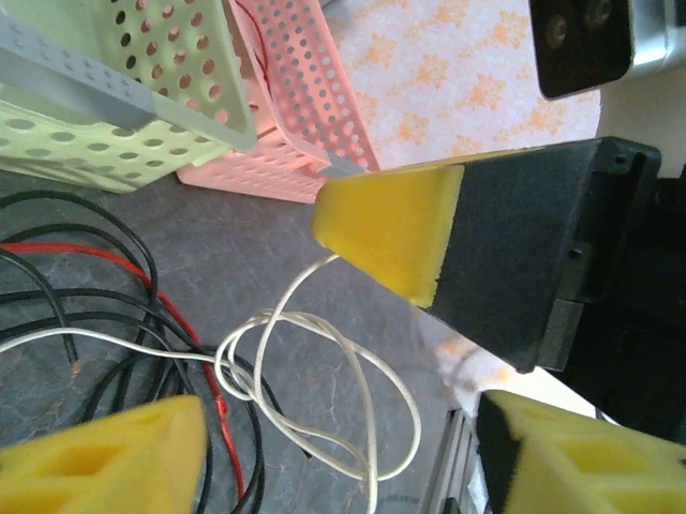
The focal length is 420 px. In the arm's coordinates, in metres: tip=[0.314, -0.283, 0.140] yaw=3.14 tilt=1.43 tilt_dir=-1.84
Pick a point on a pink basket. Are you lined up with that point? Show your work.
Pink basket: at (308, 122)
Spot straight below the gripper: (6, 505)
Offset right in the image ≈ 0.074 m
Offset up in the image ≈ 0.375 m
Image right, in the arm's axes = (cos(yaw), sin(yaw)) = (cos(3.14), sin(3.14)) = (-1.000, 0.002)
Image up, in the arm's axes = (-sin(yaw), cos(yaw)) = (-0.002, -1.000)
Move = offset right × image right + offset up × image up = 0.074 × (-1.000, 0.002) + 0.375 × (-0.002, -1.000) = (-0.075, -0.375) m
Goal = tip + move = (0.314, -0.283) + (-0.075, -0.375) = (0.239, -0.658) m
Length of the move = √((-0.075)² + (-0.375)²) = 0.382 m
Lined up (within 0.02 m)? 0.382 ≥ 0.02, so no
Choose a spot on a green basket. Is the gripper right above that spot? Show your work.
Green basket: at (165, 56)
Spot straight below the gripper: (6, 505)
Offset right in the image ≈ -0.061 m (measured in the arm's xy plane; from this camera angle, the point appears right of the landing spot)
Offset up in the image ≈ 0.194 m
Image right, in the arm's axes = (cos(yaw), sin(yaw)) = (cos(3.14), sin(3.14)) = (-1.000, 0.002)
Image up, in the arm's axes = (-sin(yaw), cos(yaw)) = (-0.002, -1.000)
Move = offset right × image right + offset up × image up = -0.061 × (-1.000, 0.002) + 0.194 × (-0.002, -1.000) = (0.061, -0.194) m
Goal = tip + move = (0.314, -0.283) + (0.061, -0.194) = (0.375, -0.477) m
Length of the move = √(0.061² + (-0.194)²) = 0.203 m
Lined up (within 0.02 m)? 0.203 ≥ 0.02, so no
